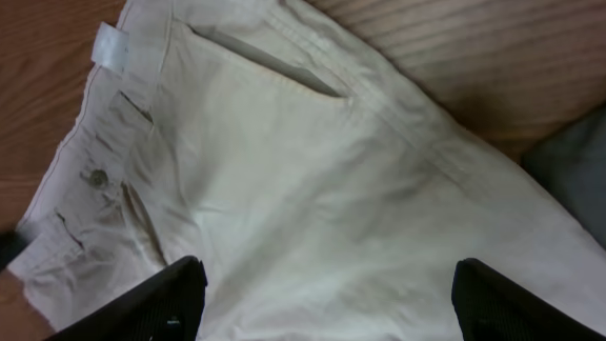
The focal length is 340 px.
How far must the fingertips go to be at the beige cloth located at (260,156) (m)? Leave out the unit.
0.178
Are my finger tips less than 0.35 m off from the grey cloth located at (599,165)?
yes
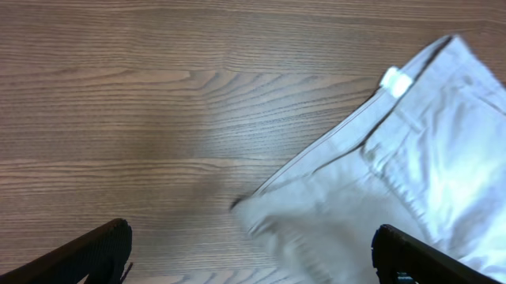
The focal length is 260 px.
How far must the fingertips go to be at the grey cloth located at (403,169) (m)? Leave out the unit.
0.393
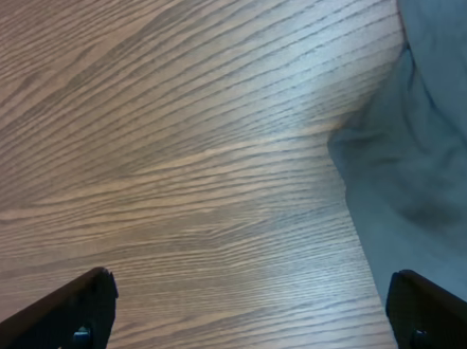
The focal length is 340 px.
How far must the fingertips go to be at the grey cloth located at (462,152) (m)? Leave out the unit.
0.202
